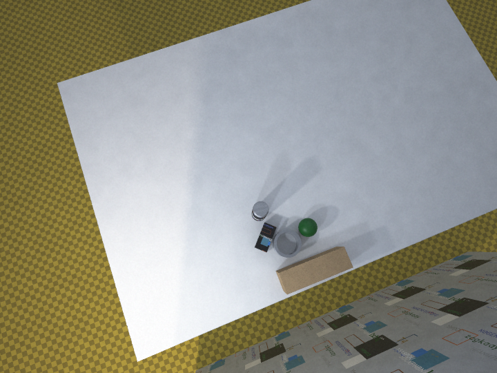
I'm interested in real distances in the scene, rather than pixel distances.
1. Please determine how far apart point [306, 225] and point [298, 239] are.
approximately 2.2 inches
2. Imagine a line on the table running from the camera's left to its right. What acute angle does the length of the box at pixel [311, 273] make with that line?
approximately 21 deg
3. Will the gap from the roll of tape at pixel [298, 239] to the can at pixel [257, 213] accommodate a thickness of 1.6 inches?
yep
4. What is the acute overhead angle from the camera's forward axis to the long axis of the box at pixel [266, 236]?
approximately 18 deg
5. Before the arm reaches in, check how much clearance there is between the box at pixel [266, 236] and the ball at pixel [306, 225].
approximately 3.1 inches
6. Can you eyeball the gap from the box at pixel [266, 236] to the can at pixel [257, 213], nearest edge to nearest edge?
approximately 0.5 inches
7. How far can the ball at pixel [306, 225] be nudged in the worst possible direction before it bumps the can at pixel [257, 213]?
approximately 4.7 inches
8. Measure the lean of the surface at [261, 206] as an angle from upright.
approximately 89 deg
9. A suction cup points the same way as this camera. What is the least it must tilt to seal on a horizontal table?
approximately 12 deg
